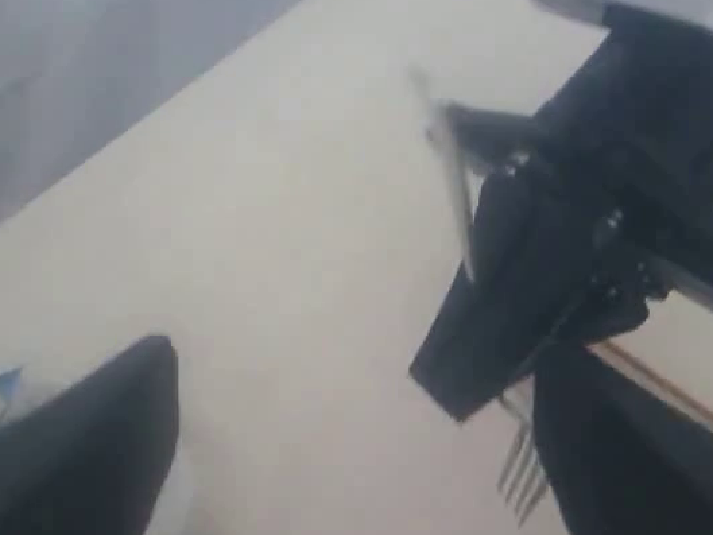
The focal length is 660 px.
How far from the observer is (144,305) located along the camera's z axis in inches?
20.62

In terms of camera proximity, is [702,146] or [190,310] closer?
[702,146]

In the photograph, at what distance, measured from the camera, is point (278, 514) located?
1.428 feet

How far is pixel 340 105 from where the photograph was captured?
2.053ft

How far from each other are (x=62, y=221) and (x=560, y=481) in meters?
0.547

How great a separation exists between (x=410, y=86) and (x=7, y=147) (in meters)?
0.425

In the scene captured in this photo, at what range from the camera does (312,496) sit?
0.440m

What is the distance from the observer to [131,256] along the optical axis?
55.0 cm

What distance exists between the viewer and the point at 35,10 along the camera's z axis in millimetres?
638

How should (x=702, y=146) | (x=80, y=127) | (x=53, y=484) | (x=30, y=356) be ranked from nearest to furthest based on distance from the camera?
1. (x=53, y=484)
2. (x=702, y=146)
3. (x=30, y=356)
4. (x=80, y=127)

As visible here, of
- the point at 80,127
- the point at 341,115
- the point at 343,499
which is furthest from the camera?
the point at 80,127

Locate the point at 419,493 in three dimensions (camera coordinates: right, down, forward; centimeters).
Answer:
(4.0, 14.4, 43.6)

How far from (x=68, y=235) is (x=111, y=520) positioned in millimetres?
520

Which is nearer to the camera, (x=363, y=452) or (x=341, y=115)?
(x=363, y=452)

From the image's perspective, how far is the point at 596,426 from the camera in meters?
0.097

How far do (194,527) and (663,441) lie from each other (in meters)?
0.403

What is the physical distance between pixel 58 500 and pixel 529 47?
0.654m

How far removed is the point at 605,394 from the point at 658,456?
16mm

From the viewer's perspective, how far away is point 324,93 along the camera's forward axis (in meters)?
0.636

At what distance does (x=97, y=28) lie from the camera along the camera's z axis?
69.2cm

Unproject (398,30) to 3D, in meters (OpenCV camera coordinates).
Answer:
(0.044, -0.248, 0.678)

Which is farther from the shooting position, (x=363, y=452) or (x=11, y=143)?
(x=11, y=143)

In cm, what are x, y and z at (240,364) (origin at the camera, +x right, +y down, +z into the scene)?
(-8.4, 7.0, 49.1)
